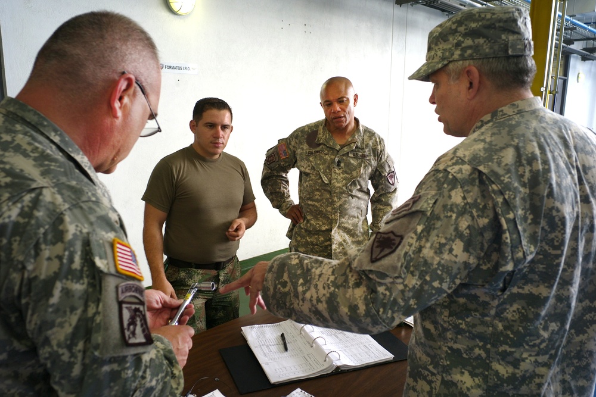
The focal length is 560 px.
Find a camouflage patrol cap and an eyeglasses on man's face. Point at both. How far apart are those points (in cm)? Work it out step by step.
Camouflage patrol cap: at (477, 37), depth: about 115.6 cm
Eyeglasses on man's face: at (148, 127), depth: about 124.2 cm
Offset in the image plane: about 72.5 cm
Depth offset = 124.2 - 115.6 = 8.6 cm
Distance = sqrt(offset in the image plane^2 + depth offset^2) = sqrt(72.5^2 + 8.6^2) = 73.0 cm
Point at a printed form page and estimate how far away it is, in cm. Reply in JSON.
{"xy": [348, 346], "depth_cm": 151.4}
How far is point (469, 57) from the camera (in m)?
1.16
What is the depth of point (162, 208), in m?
1.99
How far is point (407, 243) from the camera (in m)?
1.06
